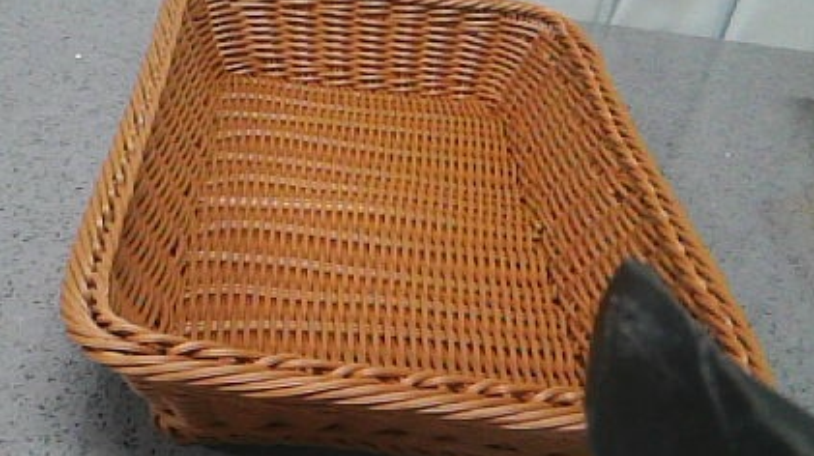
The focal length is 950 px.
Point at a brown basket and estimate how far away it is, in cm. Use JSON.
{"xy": [374, 196], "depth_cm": 48.6}
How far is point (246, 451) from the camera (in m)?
0.35
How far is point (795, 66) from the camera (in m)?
0.75
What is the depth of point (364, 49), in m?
0.58
